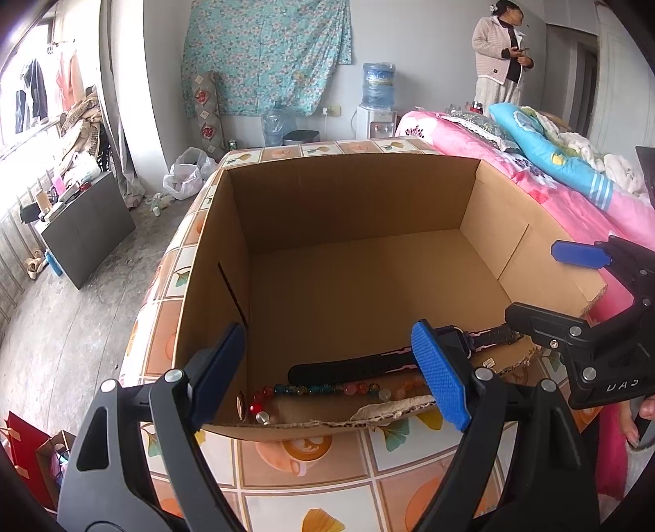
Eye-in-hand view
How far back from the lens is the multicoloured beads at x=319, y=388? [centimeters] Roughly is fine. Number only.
19
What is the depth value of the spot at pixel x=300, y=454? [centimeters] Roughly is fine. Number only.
16
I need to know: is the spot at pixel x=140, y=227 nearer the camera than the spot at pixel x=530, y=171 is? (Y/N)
N
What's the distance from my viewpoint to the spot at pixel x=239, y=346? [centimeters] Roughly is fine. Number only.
10
